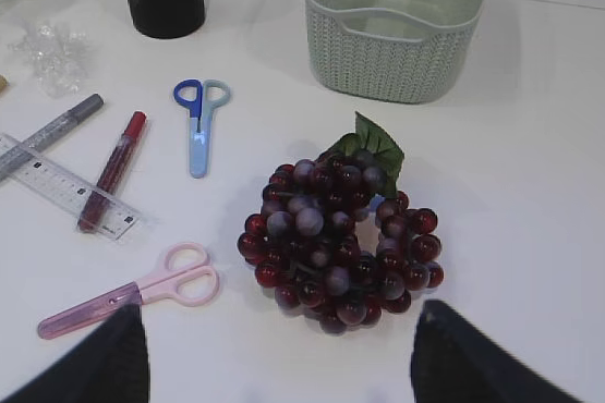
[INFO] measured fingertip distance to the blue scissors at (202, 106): 404 mm.
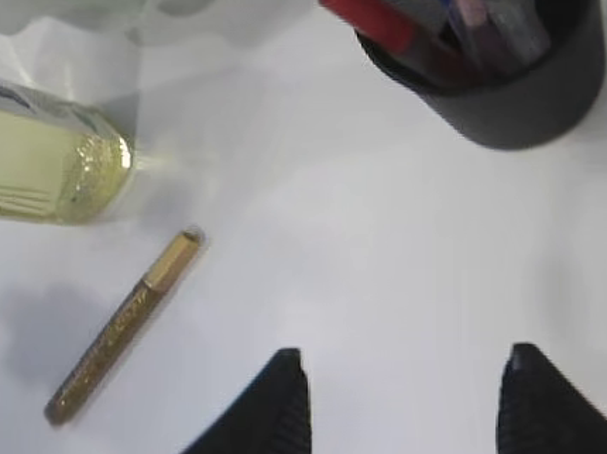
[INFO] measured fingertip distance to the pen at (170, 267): 264 mm.
